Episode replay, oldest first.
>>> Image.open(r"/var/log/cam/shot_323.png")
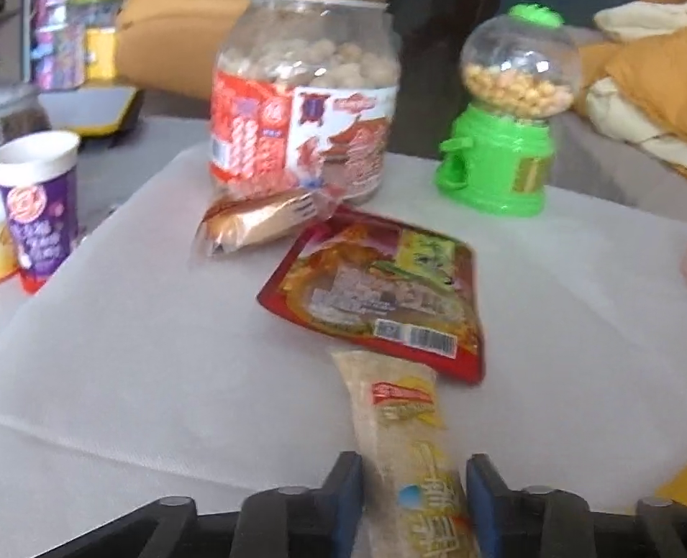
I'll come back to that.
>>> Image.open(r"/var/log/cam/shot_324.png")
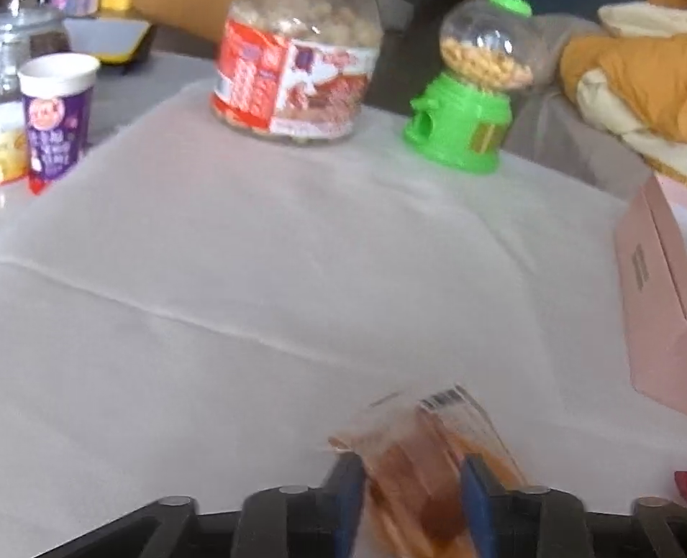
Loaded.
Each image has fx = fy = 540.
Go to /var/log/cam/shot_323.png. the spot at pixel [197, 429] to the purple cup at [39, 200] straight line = 31 cm.
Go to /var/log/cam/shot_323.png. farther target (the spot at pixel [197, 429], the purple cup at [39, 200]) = The purple cup at [39, 200].
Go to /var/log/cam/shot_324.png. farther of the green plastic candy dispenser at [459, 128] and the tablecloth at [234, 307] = The green plastic candy dispenser.
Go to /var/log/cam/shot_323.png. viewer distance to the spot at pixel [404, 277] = 25 cm.
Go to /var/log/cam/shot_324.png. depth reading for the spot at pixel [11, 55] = 44 cm.
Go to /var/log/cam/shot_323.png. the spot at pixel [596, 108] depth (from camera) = 101 cm.
